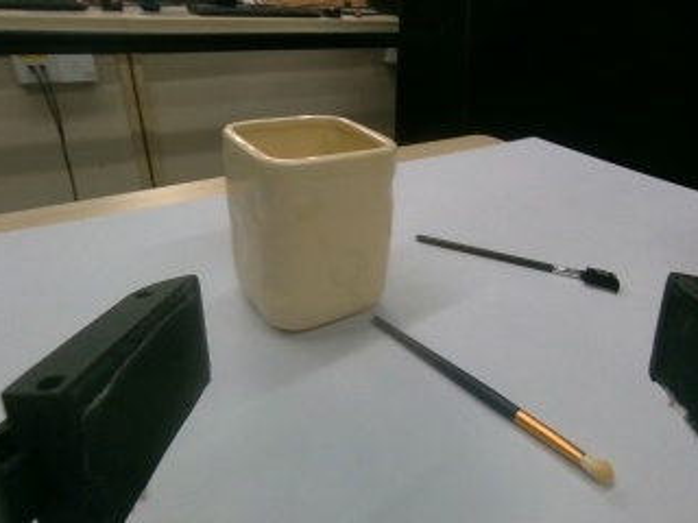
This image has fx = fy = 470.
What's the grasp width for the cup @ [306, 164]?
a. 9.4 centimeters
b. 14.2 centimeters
a
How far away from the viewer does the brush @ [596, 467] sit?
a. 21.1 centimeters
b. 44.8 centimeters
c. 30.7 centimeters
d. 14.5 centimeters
a
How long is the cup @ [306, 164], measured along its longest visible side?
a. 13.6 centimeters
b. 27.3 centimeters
a
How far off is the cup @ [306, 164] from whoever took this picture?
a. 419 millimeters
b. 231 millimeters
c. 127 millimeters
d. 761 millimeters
b
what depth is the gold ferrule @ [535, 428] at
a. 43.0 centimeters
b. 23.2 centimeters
b
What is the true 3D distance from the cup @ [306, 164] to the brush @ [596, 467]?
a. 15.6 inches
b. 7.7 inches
b
